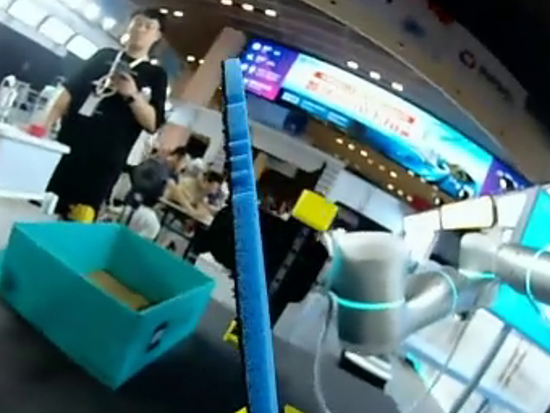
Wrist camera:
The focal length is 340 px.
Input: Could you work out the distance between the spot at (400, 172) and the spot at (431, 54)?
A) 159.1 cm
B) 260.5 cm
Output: B
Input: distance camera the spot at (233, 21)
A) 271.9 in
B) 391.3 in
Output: A
